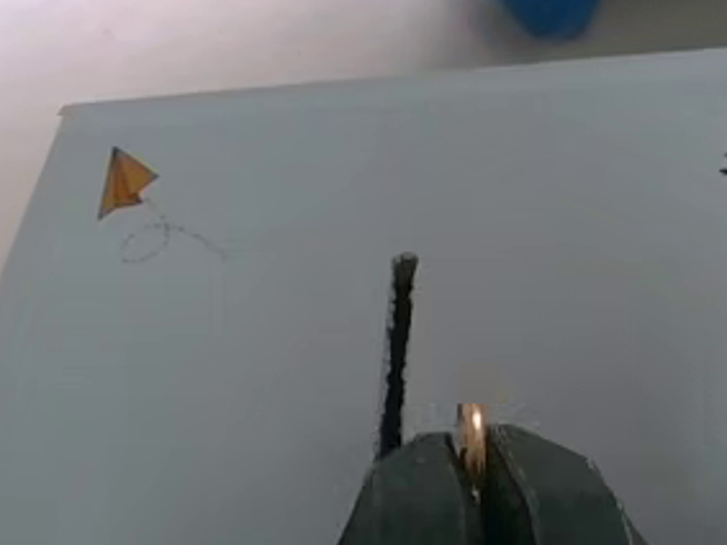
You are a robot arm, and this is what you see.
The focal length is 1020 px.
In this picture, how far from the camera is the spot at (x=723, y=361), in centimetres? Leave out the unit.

12.1

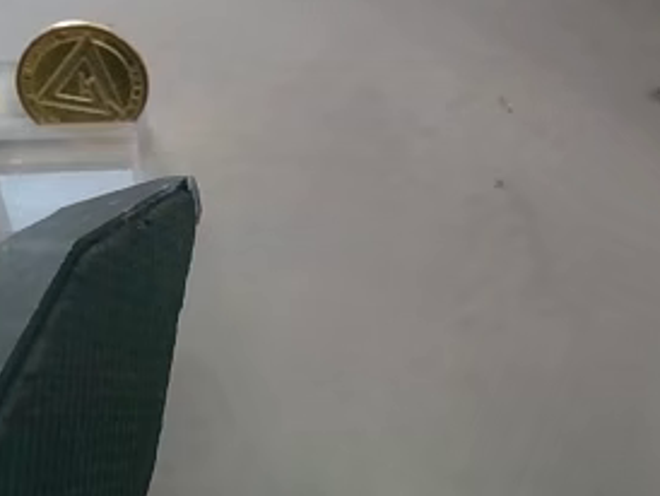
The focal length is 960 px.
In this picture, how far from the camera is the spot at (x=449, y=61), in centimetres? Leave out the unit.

22.9

